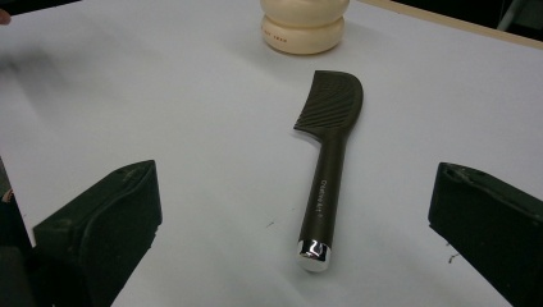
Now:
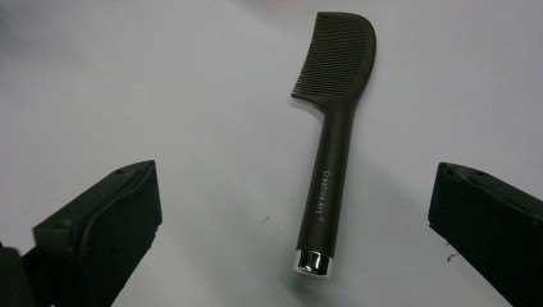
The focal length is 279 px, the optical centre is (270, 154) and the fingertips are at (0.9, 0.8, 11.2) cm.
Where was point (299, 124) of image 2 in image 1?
[299, 150]
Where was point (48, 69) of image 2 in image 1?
[86, 102]
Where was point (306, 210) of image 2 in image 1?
[307, 210]
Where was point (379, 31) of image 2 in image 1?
[366, 85]
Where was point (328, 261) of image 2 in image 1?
[326, 250]
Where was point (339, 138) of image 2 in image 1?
[334, 157]
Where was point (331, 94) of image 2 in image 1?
[326, 127]
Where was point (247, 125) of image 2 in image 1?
[255, 150]
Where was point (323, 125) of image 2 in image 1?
[320, 151]
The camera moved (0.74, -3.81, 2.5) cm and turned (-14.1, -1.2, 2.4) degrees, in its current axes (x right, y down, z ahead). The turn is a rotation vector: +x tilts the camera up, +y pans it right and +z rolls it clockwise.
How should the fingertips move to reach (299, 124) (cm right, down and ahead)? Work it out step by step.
Match in image 1: (299, 150)
Lens distortion: small
With the camera's turn undone = (299, 150) rotated by (14.1, 1.2, -2.4) degrees = (304, 78)
Disparity in y = 78 - 124 = -46 px
Pixels from centre = 78 - 154 = -76 px
Depth = (focal length * move down - pixels from centre * move ahead) / disparity = (279 * (-3.81) - (-76) * 2.5) / (-46) = (-1062.99 - (-190)) / (-46) = -872.99 / (-46) = 19.0 cm
Right of the camera = (x - centre x) * depth / focal length = (299 - 270) * 19.0 / 279 = 2.0 cm
Down from the camera = (y - centre y) * depth / focal length = (124 - 154) * 19.0 / 279 = -2.0 cm
Offset = (right, down, depth) - fingertips = (2.0, -2.0, 19.0) - (0.9, 0.8, 11.2) = (1.1, -2.8, 7.8) cm
Between the fingers? no
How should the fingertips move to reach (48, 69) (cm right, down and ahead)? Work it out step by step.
Match in image 1: (86, 102)
Lens distortion: small
With the camera's turn undone = (86, 102) rotated by (14.1, 1.2, -2.4) degrees = (77, 36)
Disparity in y = 36 - 69 = -33 px
Pixels from centre = 36 - 154 = -118 px
Depth = (focal length * move down - pixels from centre * move ahead) / disparity = (279 * (-3.81) - (-118) * 2.5) / (-33) = (-1062.99 - (-295)) / (-33) = -767.99 / (-33) = 23.3 cm
Right of the camera ~ -18.8 cm
Down from the camera ~ -7.1 cm
Offset = (right, down, depth) - fingertips = (-18.8, -7.1, 23.3) - (0.9, 0.8, 11.2) = (-19.7, -7.9, 12.1) cm
Between the fingers? no
